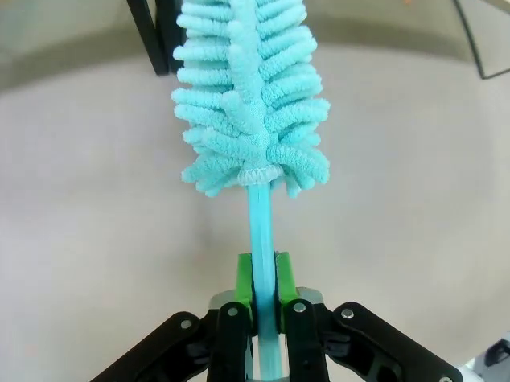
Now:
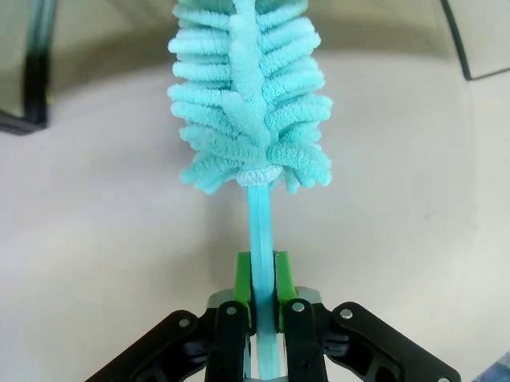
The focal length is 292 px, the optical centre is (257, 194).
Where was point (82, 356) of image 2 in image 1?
[187, 287]
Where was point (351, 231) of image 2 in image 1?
[413, 180]
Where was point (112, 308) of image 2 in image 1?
[232, 232]
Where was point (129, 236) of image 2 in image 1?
hidden
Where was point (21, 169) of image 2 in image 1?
[157, 105]
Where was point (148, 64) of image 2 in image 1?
hidden
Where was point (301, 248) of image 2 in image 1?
[381, 188]
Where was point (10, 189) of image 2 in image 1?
[141, 121]
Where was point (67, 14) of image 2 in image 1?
out of view
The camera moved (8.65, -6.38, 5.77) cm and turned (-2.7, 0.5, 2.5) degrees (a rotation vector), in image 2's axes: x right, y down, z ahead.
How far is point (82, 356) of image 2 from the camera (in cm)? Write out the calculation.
Match in image 1: (187, 287)
Lens distortion: too large to triangulate
Depth by eye: about 18.5 cm
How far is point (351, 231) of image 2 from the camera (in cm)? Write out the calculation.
Match in image 1: (413, 180)
Lens distortion: too large to triangulate
Depth by eye: about 21.9 cm
